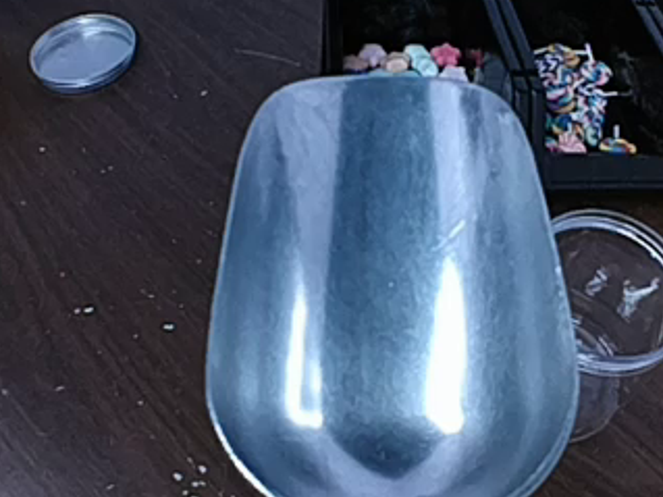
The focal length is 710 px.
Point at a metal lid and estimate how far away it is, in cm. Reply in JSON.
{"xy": [82, 55], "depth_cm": 52.4}
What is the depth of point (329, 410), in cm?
10.9
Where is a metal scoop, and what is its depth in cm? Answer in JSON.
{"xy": [391, 362], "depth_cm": 11.5}
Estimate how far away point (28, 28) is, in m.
0.543
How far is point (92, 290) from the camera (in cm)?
38.9
